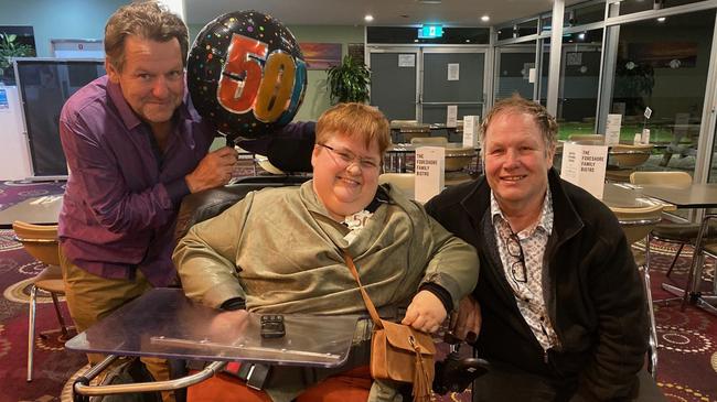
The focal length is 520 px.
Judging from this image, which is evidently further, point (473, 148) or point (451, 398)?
point (473, 148)

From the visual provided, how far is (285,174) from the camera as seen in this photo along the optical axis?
182 centimetres

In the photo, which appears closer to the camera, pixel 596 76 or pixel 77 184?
pixel 77 184

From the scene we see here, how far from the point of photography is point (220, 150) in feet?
5.41

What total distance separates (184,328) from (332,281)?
0.40m

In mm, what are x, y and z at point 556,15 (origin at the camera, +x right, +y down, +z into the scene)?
(3184, -2980, 8367)

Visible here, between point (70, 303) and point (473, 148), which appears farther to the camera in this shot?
point (473, 148)

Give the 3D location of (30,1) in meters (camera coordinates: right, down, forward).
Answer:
(-5.23, -3.18, 8.30)

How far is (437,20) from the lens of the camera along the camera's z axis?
1061cm

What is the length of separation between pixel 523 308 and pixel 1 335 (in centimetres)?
324

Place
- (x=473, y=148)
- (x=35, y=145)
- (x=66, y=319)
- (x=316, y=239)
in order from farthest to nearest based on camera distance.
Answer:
(x=35, y=145) > (x=473, y=148) > (x=66, y=319) > (x=316, y=239)

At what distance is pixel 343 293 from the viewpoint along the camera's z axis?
54.5 inches

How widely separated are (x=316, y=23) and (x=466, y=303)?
10.1 meters

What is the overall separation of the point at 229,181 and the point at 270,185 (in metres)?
0.14

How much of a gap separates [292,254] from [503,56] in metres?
11.0

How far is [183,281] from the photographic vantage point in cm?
137

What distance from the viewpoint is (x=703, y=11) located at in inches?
217

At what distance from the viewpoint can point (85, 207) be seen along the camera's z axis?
1585 millimetres

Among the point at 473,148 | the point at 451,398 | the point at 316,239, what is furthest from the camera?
the point at 473,148

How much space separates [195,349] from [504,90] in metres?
11.2

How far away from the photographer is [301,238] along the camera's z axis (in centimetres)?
144

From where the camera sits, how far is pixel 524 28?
10.5 metres

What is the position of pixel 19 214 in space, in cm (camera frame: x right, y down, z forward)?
(-176, 7, 270)
